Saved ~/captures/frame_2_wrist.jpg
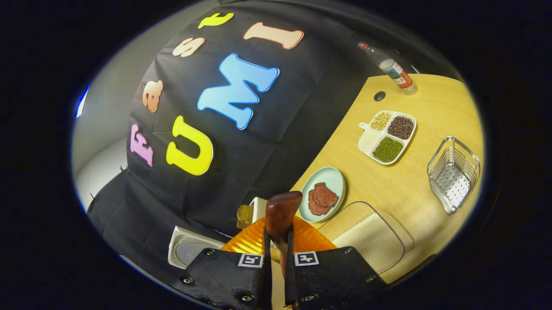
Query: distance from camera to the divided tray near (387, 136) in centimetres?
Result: ~28.0 cm.
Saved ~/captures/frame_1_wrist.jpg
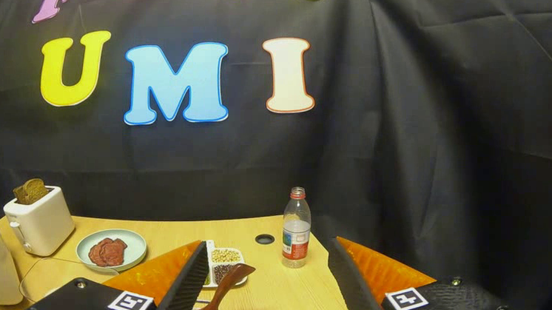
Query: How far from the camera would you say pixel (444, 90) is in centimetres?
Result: ~54.8 cm.
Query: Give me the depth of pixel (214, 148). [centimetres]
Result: ~75.8 cm.
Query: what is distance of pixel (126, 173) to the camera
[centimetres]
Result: ~69.1 cm.
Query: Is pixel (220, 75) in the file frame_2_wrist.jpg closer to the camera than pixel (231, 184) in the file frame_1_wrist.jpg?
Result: Yes.
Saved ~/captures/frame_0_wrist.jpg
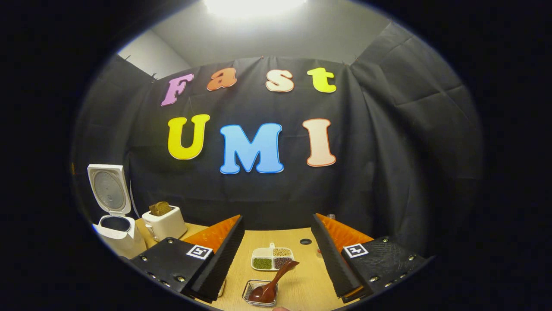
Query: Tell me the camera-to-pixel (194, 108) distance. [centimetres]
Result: ~75.1 cm.
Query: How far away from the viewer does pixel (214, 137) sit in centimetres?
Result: ~74.0 cm.
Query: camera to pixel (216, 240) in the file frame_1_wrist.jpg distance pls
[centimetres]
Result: ~61.7 cm.
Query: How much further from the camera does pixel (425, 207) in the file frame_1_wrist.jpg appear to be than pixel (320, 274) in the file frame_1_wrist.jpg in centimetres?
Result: ~12.7 cm.
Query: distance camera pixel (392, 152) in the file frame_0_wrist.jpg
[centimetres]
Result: ~52.3 cm.
